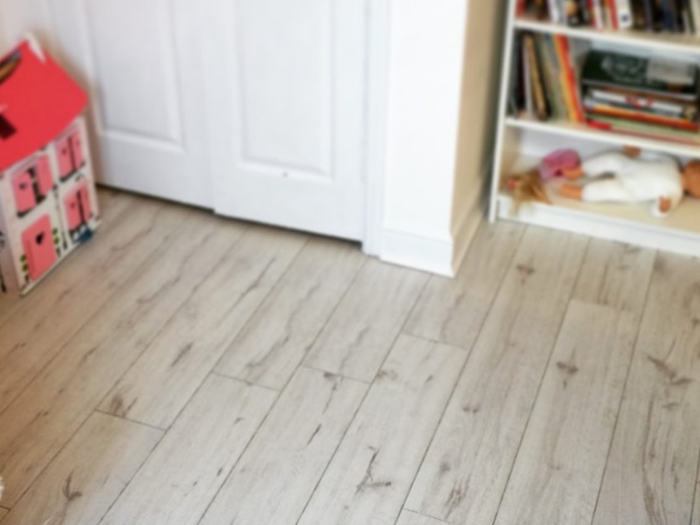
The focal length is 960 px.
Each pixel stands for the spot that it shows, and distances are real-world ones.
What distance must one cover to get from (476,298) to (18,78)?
1.31 m

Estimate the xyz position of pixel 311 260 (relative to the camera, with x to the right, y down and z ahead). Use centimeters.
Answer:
(-11, 0, 267)

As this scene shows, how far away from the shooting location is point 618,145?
2.89 metres

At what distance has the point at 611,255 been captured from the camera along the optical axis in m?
2.69

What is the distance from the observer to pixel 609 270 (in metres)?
2.63

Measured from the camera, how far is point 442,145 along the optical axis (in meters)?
2.43

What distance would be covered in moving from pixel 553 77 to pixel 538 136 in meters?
0.33

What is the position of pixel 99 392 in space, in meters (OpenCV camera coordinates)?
(-0.57, 0.30, 2.21)

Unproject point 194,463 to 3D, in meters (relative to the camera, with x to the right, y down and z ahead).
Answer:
(-0.33, 0.42, 2.03)

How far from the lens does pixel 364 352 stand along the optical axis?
234cm

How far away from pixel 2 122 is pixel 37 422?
0.76 metres

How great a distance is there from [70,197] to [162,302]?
0.41m

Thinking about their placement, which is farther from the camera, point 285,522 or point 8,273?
point 8,273

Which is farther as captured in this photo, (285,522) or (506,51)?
(506,51)

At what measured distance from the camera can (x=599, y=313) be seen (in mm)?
2476

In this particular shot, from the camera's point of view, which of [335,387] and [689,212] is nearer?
[335,387]

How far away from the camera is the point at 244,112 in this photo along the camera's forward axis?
2626 mm

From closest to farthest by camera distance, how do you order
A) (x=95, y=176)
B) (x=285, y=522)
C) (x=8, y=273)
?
1. (x=285, y=522)
2. (x=8, y=273)
3. (x=95, y=176)

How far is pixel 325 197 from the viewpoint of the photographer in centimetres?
266

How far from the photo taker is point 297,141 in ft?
8.55

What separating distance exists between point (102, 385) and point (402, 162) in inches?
36.7

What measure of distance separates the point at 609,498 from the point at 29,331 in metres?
1.43

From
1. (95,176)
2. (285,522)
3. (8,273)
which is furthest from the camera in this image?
(95,176)
